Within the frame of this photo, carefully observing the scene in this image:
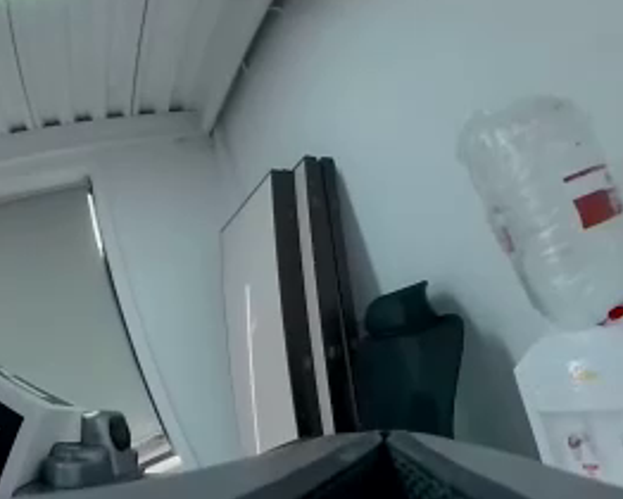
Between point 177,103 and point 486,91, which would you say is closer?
point 486,91

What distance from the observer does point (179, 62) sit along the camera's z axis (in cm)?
216.8

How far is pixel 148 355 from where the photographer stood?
224.6 centimetres

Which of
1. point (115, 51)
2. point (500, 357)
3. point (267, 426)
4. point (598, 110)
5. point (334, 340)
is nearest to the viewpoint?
point (598, 110)

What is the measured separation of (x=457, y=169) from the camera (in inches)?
43.51

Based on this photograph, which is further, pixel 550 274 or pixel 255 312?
pixel 255 312

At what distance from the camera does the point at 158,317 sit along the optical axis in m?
2.32

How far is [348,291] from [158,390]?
60.40 inches

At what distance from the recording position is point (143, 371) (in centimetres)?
221.3

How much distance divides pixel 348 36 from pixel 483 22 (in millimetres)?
654

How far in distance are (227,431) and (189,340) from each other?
646 mm

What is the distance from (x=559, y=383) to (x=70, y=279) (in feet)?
8.89

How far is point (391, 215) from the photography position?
55.37 inches

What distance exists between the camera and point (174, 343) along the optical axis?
231.2cm

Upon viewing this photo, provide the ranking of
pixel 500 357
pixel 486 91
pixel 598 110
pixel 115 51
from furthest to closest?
pixel 115 51 > pixel 500 357 > pixel 486 91 > pixel 598 110

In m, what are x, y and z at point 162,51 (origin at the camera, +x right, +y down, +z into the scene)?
(-0.926, -1.174, 2.015)

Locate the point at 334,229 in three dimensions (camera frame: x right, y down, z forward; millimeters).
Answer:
(95, -88, 1558)

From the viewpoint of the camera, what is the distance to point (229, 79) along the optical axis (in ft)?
7.28

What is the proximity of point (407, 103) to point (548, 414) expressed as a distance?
1098mm

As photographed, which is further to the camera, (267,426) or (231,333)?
(231,333)

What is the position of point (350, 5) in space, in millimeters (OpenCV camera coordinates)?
(127, -1039, 1370)

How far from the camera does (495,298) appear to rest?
1069 millimetres

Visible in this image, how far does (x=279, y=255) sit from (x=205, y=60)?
60.84 inches
